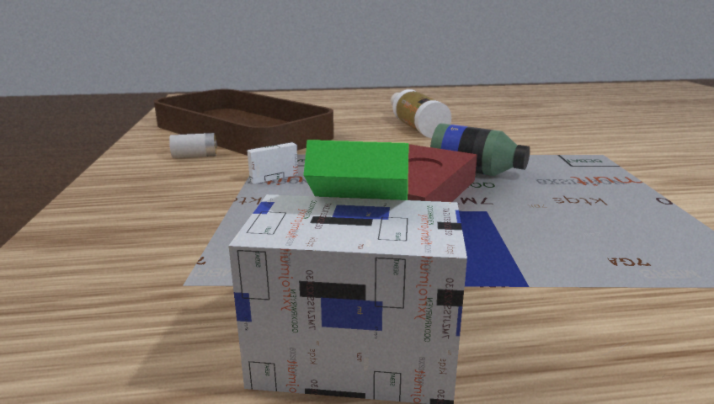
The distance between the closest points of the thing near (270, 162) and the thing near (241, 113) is 79 mm.
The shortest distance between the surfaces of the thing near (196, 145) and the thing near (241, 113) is 18 mm.
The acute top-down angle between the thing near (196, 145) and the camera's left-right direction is 11 deg.
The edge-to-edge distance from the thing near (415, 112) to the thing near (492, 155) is 111 mm.
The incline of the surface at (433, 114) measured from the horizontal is 90 deg.
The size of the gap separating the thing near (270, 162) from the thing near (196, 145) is 118 mm.
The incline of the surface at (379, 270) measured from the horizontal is 90 deg.
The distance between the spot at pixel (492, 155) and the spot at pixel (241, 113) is 528 mm.
